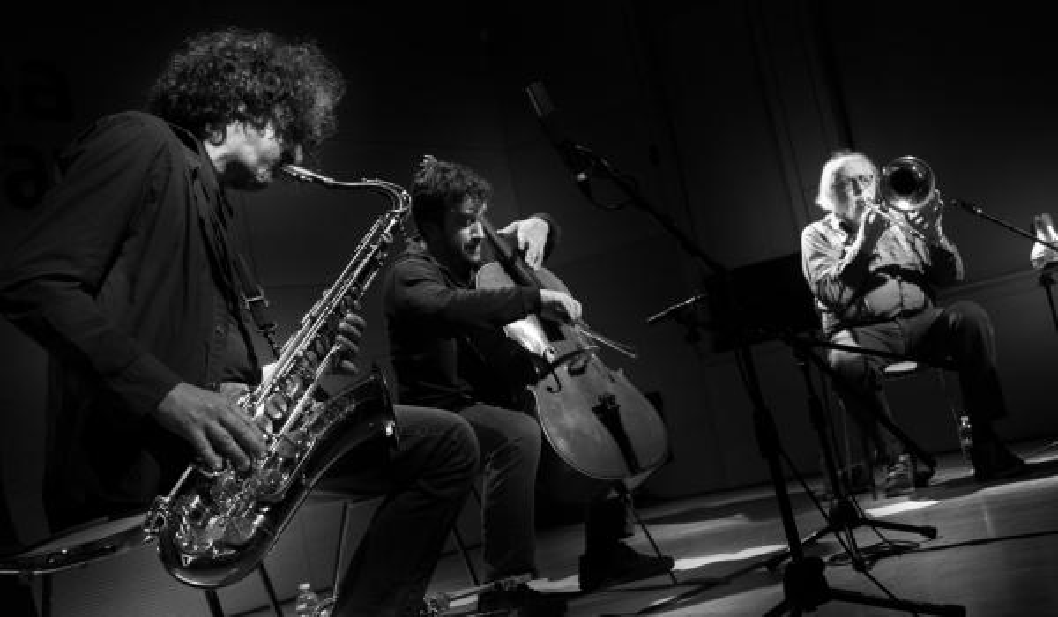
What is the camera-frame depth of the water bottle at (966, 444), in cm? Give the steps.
Edge pixels: (965, 414), (968, 466)
Physical span across the view ≈ 25.6 cm
Apparent span = √((968 − 965)² + (466 − 414)²) = 52 px
Focal length ≈ 960 px
Distance from the camera = focal length × physical span ÷ apparent span = 960 × 25.6 ÷ 52 = 472.6 cm
